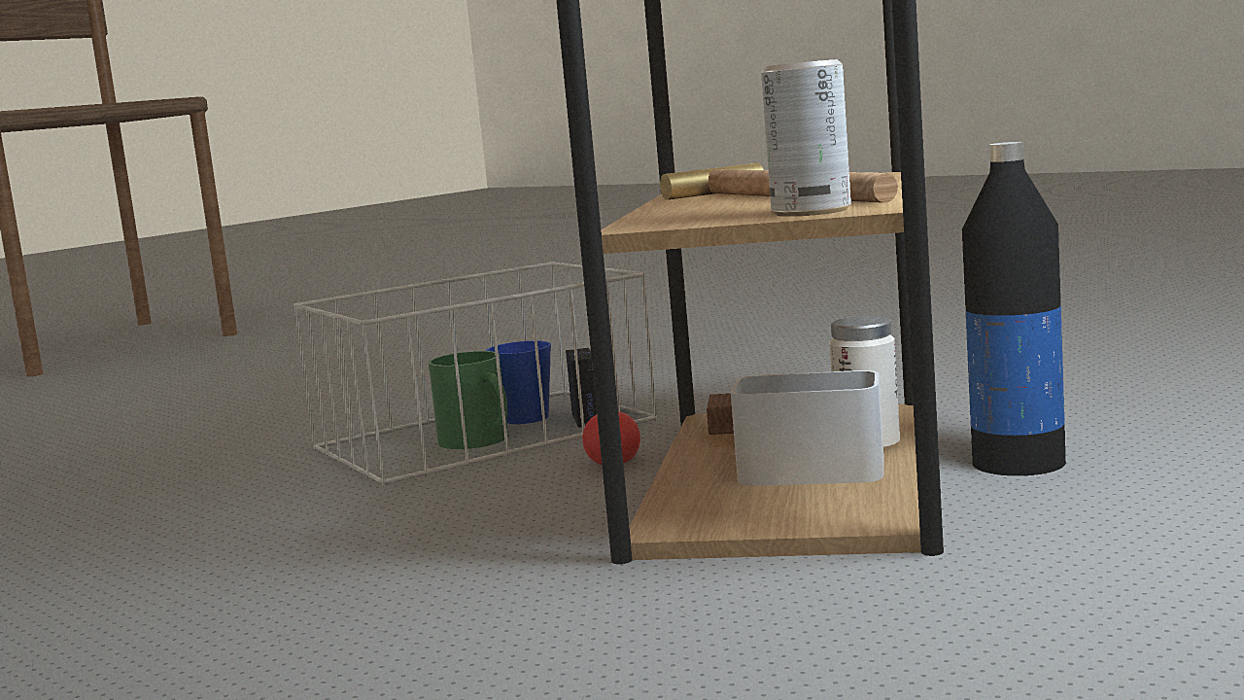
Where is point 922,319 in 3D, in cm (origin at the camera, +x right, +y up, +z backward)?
(23.5, 2.4, -105.0)

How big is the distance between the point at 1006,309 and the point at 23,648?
0.896m

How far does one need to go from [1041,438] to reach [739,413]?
28.7cm

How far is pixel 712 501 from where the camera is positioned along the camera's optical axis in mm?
1234

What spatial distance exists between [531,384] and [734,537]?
0.575 meters

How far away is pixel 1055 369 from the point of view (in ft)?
4.146

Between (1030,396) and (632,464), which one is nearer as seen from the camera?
(1030,396)

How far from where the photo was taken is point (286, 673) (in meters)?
0.974

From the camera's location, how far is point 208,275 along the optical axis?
378.2 cm

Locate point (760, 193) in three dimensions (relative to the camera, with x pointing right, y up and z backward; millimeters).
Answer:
(134, 151, -1303)

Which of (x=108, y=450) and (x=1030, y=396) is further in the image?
(x=108, y=450)

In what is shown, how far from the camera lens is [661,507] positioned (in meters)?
1.228

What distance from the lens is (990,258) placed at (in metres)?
1.243

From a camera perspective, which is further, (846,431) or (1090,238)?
(1090,238)

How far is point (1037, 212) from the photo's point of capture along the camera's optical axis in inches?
48.73

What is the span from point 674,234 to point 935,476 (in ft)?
0.935

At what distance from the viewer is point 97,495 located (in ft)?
4.982
